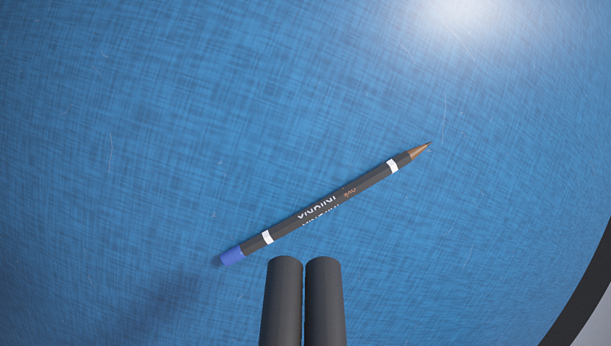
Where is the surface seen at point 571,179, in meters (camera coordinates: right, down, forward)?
(0.259, 0.007, 0.194)

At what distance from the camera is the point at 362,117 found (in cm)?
14.3

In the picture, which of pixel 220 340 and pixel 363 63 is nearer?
pixel 363 63

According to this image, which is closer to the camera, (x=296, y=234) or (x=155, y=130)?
(x=155, y=130)

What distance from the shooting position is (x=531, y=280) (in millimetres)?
219

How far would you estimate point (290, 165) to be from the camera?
14.3 cm

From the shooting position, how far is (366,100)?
14.1cm

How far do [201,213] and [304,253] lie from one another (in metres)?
0.061

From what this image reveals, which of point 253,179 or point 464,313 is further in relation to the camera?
point 464,313

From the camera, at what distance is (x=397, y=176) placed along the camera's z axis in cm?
15.5

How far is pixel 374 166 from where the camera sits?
15.1cm

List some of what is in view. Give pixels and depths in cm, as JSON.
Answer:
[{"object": "pencil", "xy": [320, 206], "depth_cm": 14.4}]

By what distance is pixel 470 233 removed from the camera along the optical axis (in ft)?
0.587

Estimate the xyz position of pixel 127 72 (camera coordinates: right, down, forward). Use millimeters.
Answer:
(-87, -49, 116)

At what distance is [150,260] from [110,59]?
4.39 inches

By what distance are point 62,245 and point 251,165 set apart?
13.5 cm

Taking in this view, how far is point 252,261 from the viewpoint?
0.505 feet

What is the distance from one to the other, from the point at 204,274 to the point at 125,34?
13.6 centimetres
